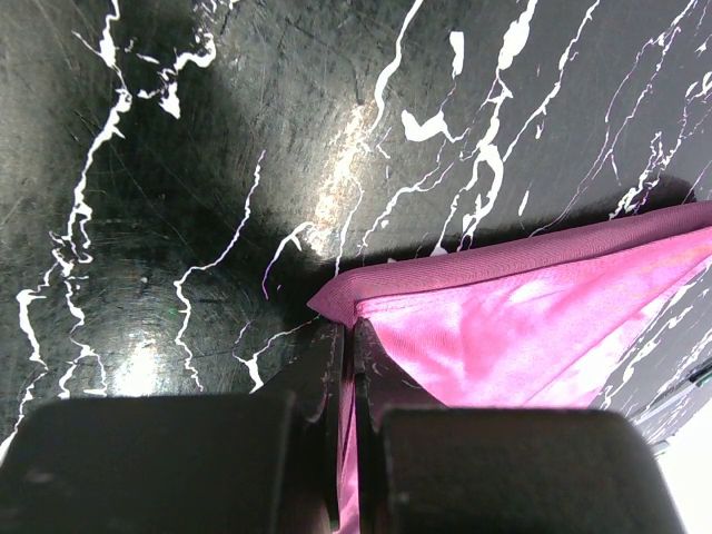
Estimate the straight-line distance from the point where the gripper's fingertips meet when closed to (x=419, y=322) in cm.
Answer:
3.0

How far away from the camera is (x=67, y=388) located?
0.117m

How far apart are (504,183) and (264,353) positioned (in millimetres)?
101

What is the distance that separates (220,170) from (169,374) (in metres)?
0.066

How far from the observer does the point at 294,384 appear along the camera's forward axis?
0.088 metres

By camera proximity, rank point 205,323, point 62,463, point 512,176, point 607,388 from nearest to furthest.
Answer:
point 62,463
point 205,323
point 512,176
point 607,388

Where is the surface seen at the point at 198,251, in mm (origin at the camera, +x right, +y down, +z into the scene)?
(-41, -5, 112)

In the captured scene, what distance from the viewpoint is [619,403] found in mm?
397

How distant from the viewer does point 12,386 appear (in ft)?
0.358

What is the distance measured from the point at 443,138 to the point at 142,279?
0.302 feet

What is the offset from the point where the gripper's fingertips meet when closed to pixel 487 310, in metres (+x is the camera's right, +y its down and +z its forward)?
(0.056, -0.003, 0.032)

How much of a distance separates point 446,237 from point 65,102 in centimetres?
11.5

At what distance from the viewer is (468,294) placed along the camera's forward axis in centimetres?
16.5

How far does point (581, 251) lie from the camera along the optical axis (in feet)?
0.600

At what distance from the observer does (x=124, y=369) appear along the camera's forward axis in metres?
0.122

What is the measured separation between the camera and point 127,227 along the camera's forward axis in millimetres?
100

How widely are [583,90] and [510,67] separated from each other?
37 mm

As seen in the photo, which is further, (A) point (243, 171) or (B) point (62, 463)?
(A) point (243, 171)

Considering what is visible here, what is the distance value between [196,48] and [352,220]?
61mm

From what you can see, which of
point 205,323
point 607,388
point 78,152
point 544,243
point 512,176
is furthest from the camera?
point 607,388

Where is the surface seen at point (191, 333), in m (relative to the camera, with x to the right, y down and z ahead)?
(-0.048, 0.018, 0.126)

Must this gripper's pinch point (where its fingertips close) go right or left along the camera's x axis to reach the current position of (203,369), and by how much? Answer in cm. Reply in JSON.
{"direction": "left", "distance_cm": 4.7}

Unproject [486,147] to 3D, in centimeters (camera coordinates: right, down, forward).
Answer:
(4.1, -4.0, 13.8)

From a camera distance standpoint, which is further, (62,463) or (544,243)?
(544,243)

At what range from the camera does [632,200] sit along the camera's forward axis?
0.200m

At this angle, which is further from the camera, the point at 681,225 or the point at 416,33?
the point at 681,225

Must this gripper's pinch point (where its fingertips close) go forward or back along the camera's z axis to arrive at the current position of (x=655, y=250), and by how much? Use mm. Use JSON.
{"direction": "forward", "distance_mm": 55}
